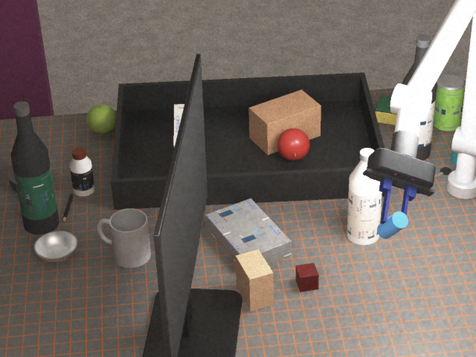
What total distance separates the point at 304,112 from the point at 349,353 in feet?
2.258

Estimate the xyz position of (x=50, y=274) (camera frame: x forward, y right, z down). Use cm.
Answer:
(218.9, -38.0, 19.5)

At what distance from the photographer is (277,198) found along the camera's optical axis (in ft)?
7.730

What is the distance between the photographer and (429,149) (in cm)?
246.9

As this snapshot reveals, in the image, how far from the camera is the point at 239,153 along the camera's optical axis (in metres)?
2.507

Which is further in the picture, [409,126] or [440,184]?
[440,184]

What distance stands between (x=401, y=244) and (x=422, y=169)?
1.219ft

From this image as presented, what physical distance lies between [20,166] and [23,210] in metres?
0.120

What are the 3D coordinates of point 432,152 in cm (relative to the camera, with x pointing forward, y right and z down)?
(249.7, 44.9, -6.1)

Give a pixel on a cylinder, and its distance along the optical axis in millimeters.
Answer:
(393, 225), 1846 millimeters

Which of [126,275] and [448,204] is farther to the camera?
[448,204]

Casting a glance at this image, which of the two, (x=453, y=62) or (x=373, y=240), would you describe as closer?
(x=373, y=240)

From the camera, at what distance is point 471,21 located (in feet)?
14.531

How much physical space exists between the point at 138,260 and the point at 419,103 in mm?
657

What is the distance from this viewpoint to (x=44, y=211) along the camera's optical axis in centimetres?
226.2

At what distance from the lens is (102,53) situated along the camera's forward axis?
14.118 feet

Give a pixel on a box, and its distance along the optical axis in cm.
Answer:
(283, 119), 246.5 cm

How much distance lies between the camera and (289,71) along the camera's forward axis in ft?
13.620

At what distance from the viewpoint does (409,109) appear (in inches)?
76.60
